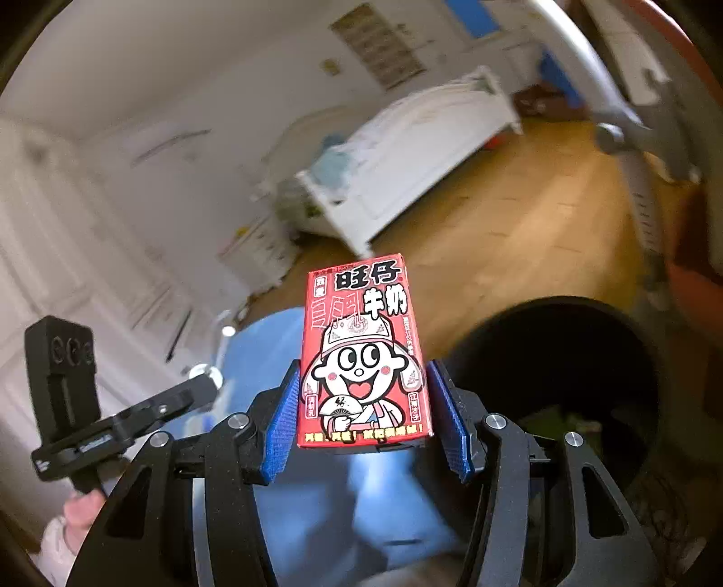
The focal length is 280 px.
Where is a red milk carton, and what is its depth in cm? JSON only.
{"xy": [362, 394], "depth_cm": 10.2}
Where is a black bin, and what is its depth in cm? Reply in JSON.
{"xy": [578, 355], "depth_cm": 29.4}
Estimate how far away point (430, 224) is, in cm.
163.1
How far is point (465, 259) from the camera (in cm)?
119.3
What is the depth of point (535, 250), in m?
0.955
